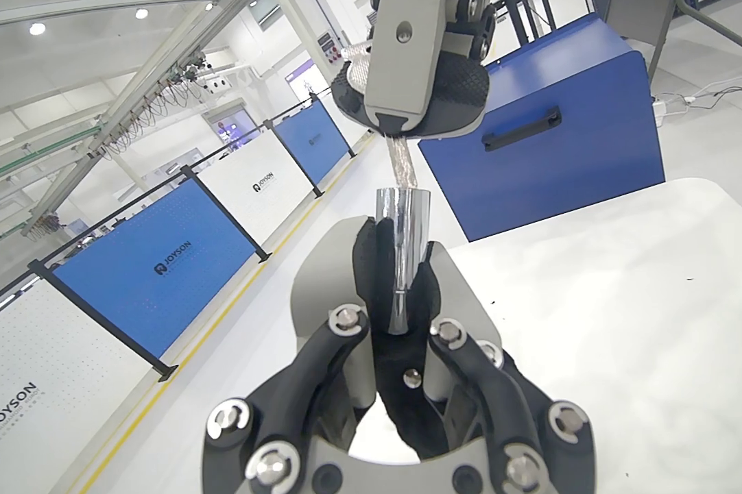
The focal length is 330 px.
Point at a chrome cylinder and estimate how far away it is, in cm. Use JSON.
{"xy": [407, 207], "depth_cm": 11.4}
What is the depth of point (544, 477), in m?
0.057
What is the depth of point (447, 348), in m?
0.086
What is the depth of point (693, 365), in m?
0.311
